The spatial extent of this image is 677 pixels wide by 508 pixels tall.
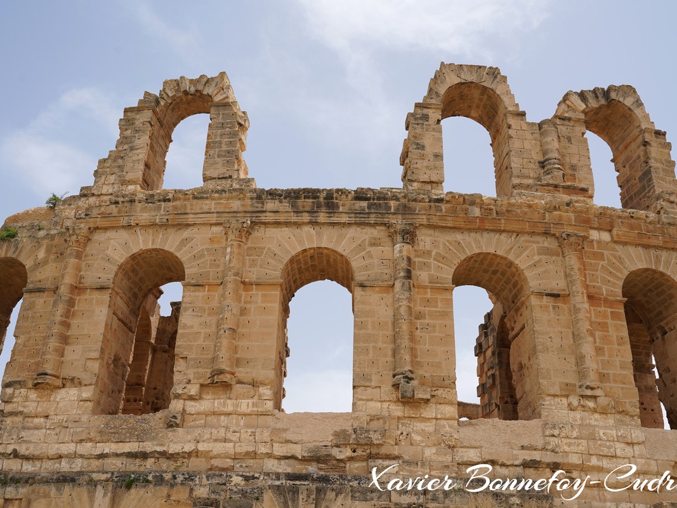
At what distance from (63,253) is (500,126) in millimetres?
9444

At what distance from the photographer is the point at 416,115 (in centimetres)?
1463

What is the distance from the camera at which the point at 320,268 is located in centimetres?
1395

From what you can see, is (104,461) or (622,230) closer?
(104,461)

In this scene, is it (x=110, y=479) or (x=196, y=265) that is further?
(x=196, y=265)

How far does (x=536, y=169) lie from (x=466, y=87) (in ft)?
8.13

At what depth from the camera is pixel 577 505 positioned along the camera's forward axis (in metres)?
11.0

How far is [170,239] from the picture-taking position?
43.7 feet

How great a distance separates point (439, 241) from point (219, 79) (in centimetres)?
608

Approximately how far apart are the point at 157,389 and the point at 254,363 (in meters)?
5.92

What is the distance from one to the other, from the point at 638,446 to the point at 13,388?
10634mm

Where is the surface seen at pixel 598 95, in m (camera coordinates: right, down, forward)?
(5.76, -3.51, 15.59)

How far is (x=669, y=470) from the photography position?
11593mm

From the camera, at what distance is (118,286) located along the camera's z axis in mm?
13283

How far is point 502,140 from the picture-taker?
15.2 m

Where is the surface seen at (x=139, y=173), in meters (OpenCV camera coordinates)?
(-4.04, -1.65, 14.29)

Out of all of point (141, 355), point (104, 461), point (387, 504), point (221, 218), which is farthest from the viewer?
point (141, 355)

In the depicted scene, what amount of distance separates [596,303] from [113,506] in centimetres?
882

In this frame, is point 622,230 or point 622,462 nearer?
point 622,462

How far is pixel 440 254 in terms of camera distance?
1299 cm

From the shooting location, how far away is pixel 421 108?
1474cm

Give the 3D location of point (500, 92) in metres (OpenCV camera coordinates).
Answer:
(3.48, -3.47, 15.11)

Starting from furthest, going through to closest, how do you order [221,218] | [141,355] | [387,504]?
[141,355], [221,218], [387,504]
